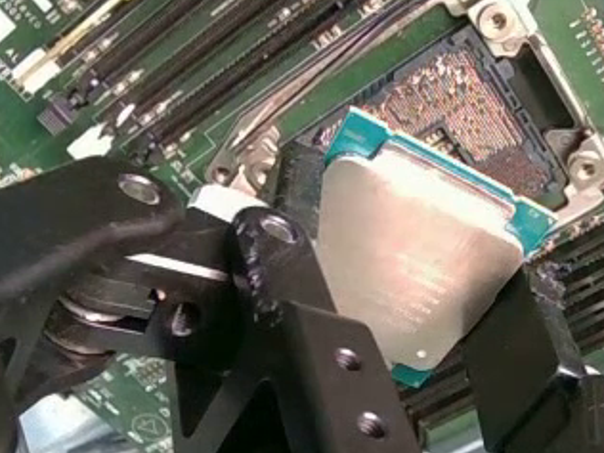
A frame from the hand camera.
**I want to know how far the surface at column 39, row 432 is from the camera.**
Approximately 0.290 m.

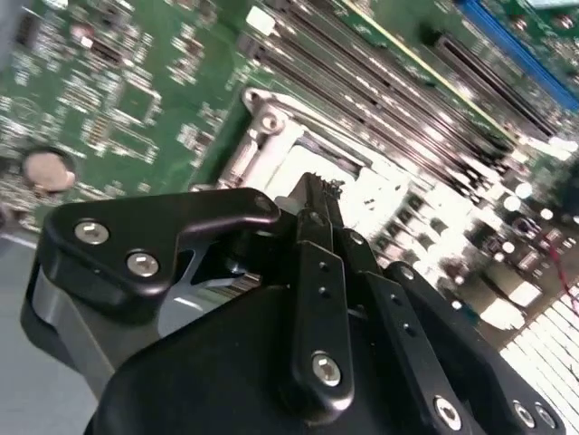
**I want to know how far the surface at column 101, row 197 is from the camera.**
Approximately 0.183 m.

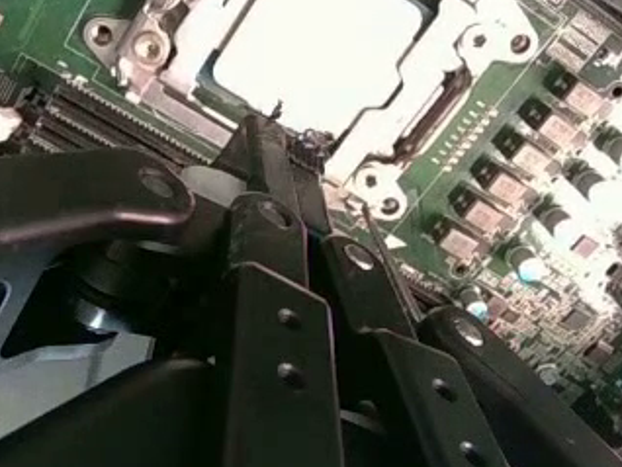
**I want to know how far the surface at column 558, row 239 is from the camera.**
Approximately 0.233 m.

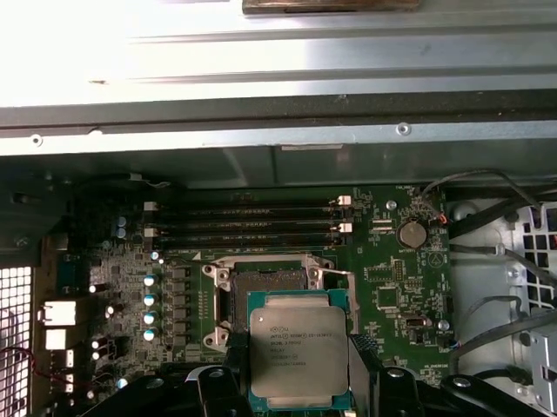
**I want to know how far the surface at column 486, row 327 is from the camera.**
Approximately 0.276 m.

